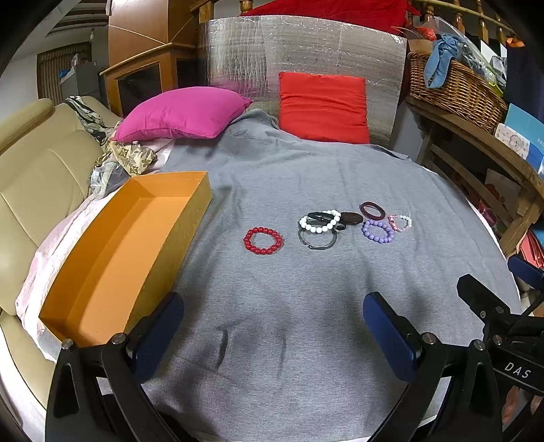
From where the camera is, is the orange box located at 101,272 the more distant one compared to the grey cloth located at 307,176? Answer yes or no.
no

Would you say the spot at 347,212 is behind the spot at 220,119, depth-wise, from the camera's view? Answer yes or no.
no

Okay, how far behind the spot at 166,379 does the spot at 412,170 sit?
The spot at 412,170 sits 426 millimeters further back.

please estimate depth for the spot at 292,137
That's 741 millimeters.

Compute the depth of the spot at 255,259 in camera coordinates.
309 millimeters from the camera.

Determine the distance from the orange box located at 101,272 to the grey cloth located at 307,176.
Close to 483 millimeters.

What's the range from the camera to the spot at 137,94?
Estimated at 822 millimeters.

